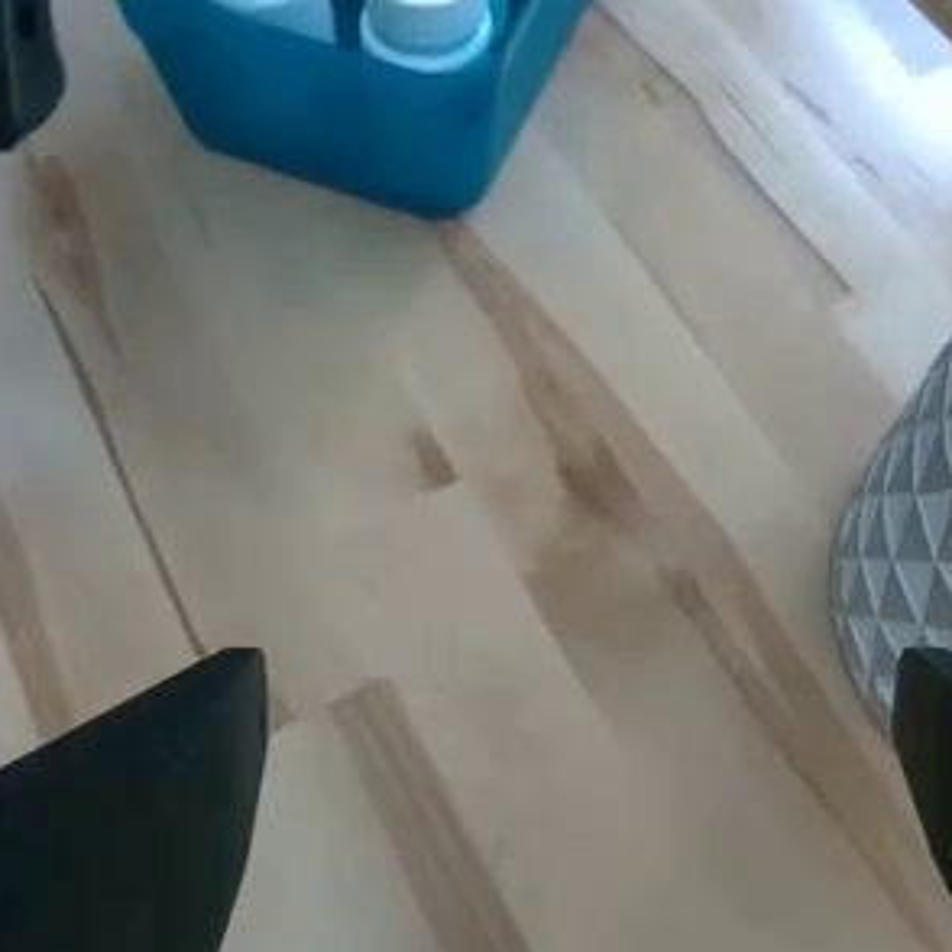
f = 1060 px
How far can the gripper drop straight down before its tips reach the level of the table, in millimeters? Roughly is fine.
about 167 mm
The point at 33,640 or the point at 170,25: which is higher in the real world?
the point at 170,25
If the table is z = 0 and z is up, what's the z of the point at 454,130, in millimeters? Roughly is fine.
about 42 mm
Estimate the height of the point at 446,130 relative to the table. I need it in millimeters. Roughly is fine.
about 42 mm
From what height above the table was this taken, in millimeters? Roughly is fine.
about 273 mm
